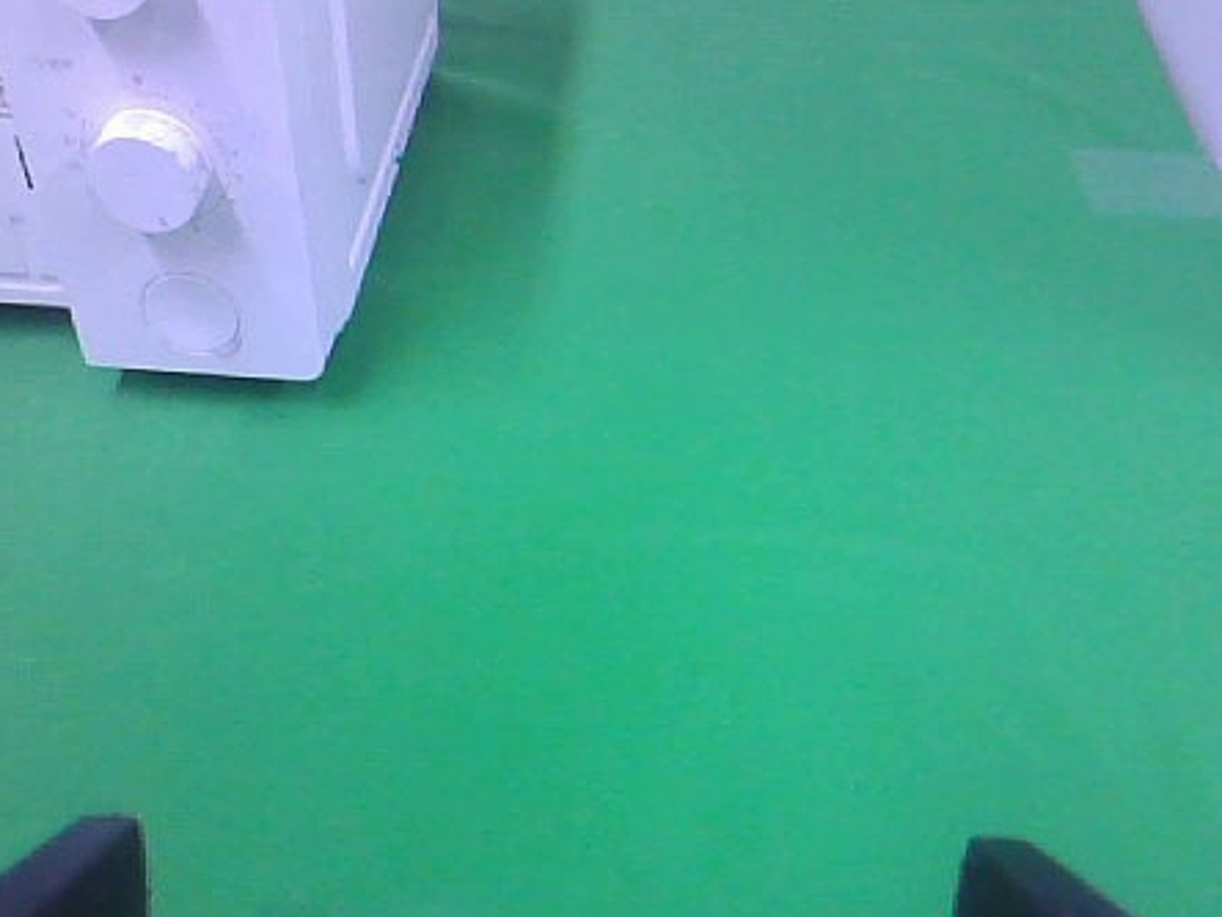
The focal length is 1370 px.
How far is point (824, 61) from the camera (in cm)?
72.9
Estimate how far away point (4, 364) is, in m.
0.550
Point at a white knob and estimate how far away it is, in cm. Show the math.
Location: (152, 180)
Edges: (124, 221), (175, 120)
Size in pixels = √((175 − 124)² + (221 − 120)²) = 113 px
Physical size ≈ 3.8 cm
Distance = focal length × physical size / size in pixels = 1370 × 3.8 / 113 = 46.1 cm
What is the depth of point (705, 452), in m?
0.527
